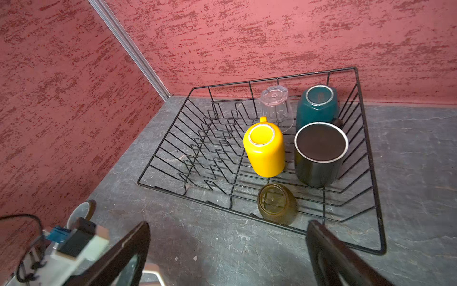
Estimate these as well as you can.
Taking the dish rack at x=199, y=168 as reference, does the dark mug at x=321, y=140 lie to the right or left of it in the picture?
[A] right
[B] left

[A] right

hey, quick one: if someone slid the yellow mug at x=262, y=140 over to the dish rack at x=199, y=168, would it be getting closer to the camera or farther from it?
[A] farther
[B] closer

[A] farther

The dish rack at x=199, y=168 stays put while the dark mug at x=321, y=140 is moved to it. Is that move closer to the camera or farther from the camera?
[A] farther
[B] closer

[A] farther

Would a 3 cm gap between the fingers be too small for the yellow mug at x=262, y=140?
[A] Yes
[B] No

[A] Yes

